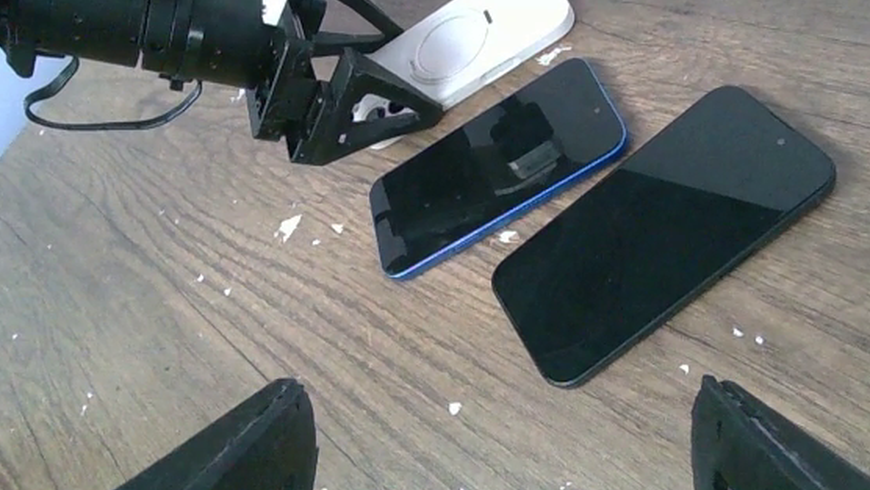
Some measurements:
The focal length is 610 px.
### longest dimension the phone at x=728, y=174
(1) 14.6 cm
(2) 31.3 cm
1

